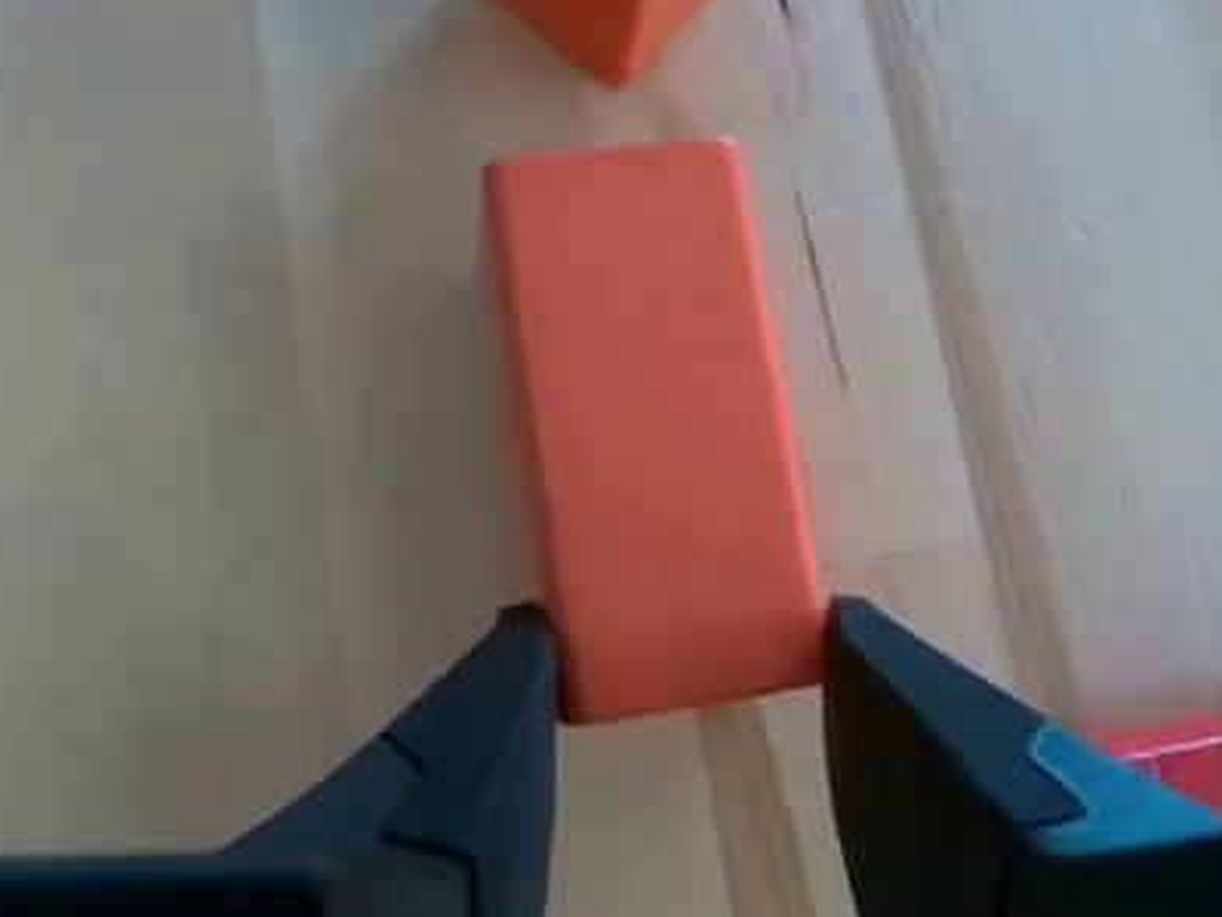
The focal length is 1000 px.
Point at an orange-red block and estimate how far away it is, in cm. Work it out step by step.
Position in the image: (681, 592)
Edge pixels: (607, 153), (701, 705)
Apparent span = √((701 − 607)² + (705 − 153)²) = 560 px
Actual span ≈ 5.9 cm
Depth = focal length × actual span ÷ apparent span = 1000 × 5.9 ÷ 560 = 10.5 cm
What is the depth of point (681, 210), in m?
0.107
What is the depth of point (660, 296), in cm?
10.5
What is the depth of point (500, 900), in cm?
6.9
